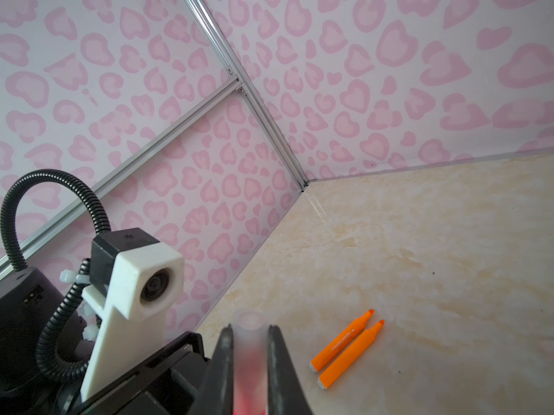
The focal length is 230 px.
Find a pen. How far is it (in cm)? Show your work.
Position in the image: (320, 360)
Edges: (312, 369), (373, 310)
Apparent size = √((373 − 312)² + (369 − 310)²) = 85 px
Physical size ≈ 12.3 cm
Depth = focal length × physical size ÷ apparent size = 230 × 12.3 ÷ 85 = 33.3 cm
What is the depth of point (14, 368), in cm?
14.6
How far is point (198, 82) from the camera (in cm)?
68.6
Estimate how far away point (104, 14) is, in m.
0.565
